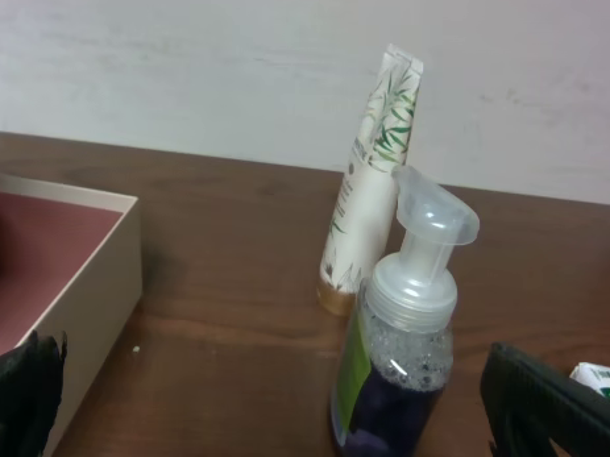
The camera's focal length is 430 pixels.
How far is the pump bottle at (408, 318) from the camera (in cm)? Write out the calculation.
Real size ≈ 4.7 cm
Endpoints: (354, 305), (449, 329)
Size in the image = √((449 - 354)² + (329 - 305)²) = 98 px
Distance from the camera = focal length · real size / size in the image = 430 · 4.7 / 98 = 20.6 cm
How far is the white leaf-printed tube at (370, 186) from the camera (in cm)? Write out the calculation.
Real size ≈ 20.5 cm
Endpoints: (337, 314), (405, 52)
Size in the image = √((405 - 337)² + (314 - 52)²) = 271 px
Distance from the camera = focal length · real size / size in the image = 430 · 20.5 / 271 = 32.5 cm
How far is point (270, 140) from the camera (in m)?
0.59
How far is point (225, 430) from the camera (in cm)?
26.0
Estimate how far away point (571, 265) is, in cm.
46.6
